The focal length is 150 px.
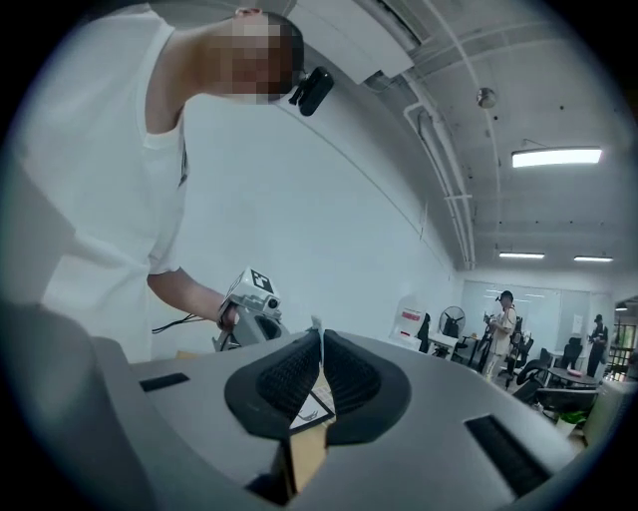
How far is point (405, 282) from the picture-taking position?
1.664 meters

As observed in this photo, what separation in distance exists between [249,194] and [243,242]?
0.254m

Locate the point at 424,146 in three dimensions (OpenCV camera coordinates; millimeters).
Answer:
(1078, -1158, 1197)

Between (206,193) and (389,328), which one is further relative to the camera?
(389,328)

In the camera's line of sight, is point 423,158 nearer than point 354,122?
No

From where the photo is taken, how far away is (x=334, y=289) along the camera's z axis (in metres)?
1.056

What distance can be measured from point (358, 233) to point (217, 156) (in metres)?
1.054

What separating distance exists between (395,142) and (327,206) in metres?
1.468

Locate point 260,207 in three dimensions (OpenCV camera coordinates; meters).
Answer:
(-0.328, -0.260, 0.750)

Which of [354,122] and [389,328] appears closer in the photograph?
[354,122]

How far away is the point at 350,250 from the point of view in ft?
3.685

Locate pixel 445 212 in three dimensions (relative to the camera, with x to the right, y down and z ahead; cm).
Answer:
(260.8, -92.8, 260.2)

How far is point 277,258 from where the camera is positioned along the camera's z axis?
2.682ft

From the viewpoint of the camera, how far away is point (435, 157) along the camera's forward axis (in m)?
1.236

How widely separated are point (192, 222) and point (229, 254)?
0.771ft

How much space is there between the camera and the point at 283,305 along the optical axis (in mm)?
846

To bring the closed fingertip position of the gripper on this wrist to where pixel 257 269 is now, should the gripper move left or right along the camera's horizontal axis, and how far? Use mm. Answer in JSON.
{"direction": "left", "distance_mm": 332}

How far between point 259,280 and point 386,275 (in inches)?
53.80

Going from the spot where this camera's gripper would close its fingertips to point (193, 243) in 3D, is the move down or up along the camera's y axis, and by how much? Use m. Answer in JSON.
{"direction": "up", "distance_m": 0.113}

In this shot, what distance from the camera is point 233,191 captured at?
2.179 ft

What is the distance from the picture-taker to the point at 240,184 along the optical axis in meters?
0.680

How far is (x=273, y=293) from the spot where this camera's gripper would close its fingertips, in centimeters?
20.5

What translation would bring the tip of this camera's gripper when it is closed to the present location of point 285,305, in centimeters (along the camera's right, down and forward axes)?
(-20.9, 24.4, 74.6)

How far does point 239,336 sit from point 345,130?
150.1 cm

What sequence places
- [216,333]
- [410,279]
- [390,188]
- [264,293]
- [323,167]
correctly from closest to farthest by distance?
[264,293] < [216,333] < [323,167] < [390,188] < [410,279]

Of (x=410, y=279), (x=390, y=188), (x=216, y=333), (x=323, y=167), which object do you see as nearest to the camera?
(x=216, y=333)

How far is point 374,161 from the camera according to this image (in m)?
1.262
